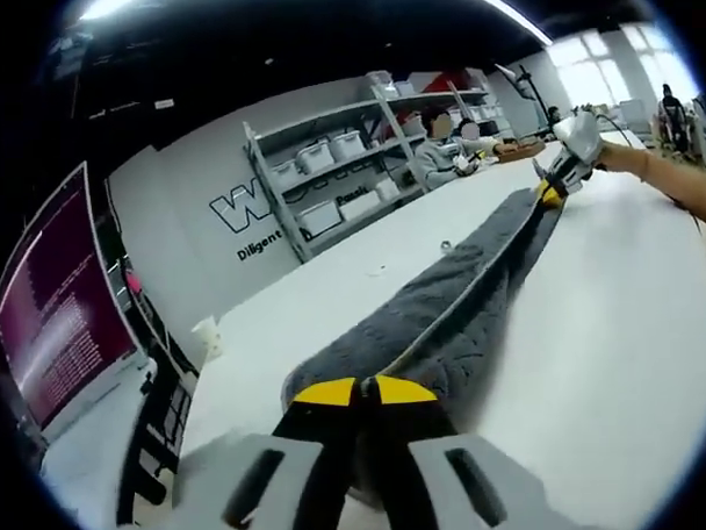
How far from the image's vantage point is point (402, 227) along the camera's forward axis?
81.6 cm

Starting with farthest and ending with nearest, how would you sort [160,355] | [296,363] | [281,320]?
[160,355]
[281,320]
[296,363]

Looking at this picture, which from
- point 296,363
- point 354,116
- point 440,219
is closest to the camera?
point 296,363

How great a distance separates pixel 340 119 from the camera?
8.220 ft

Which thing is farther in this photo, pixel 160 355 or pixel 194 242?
pixel 194 242

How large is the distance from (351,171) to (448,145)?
61.41 inches

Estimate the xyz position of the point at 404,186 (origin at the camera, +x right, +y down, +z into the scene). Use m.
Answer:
(0.702, -1.079, 3.202)

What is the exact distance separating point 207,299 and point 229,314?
1.623 m

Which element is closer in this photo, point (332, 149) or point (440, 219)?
point (440, 219)

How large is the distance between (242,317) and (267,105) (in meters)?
2.851

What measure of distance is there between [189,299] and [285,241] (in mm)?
1230

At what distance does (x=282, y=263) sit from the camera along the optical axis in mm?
2661

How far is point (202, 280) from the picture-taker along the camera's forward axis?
2.140 m

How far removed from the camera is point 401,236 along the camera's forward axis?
0.698 meters

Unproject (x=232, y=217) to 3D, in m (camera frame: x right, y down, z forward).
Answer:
(-1.297, -0.509, 2.391)

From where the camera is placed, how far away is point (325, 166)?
84.19 inches

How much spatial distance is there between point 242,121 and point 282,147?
64.9cm

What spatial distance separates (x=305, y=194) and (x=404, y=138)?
129.1cm

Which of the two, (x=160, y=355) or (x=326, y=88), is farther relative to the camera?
(x=326, y=88)

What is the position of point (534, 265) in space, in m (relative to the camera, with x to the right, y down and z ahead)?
(0.233, 0.000, 0.253)

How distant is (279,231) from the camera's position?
103.35 inches

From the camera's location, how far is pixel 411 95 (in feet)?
8.385

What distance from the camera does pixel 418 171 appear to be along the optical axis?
177.3 cm
